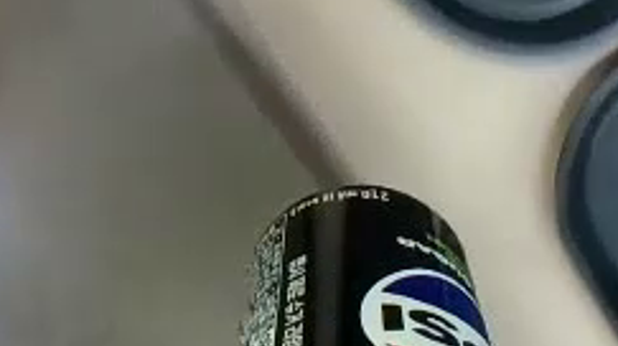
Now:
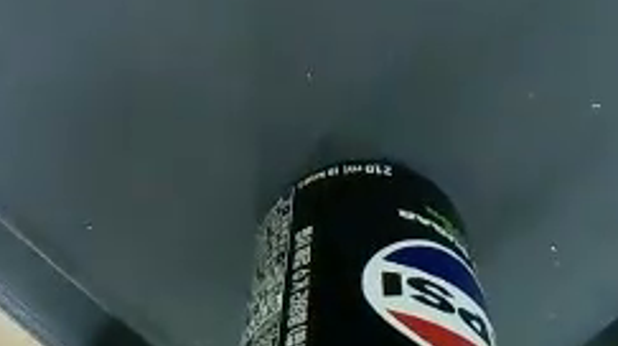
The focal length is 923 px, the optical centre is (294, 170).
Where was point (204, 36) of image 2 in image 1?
out of view
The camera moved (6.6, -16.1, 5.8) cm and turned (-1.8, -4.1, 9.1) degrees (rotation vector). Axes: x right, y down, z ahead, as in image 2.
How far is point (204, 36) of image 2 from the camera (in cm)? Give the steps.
Same point in image 1: out of view, so can't triangulate
Estimated depth ≈ 20.8 cm
